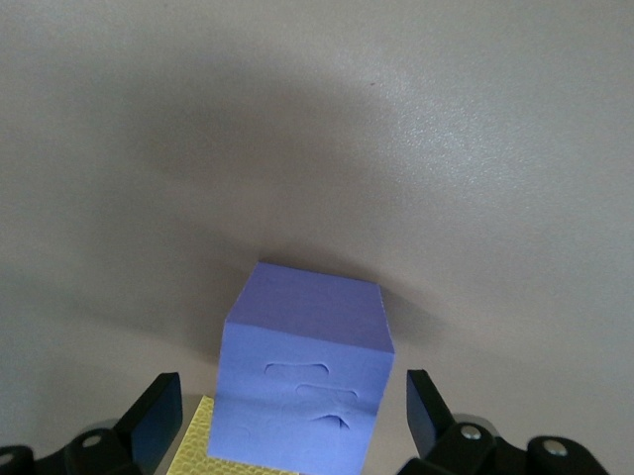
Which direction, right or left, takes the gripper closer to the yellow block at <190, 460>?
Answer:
left
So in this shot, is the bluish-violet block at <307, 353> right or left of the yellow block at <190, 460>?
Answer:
right
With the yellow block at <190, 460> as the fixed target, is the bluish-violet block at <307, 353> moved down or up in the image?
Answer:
down
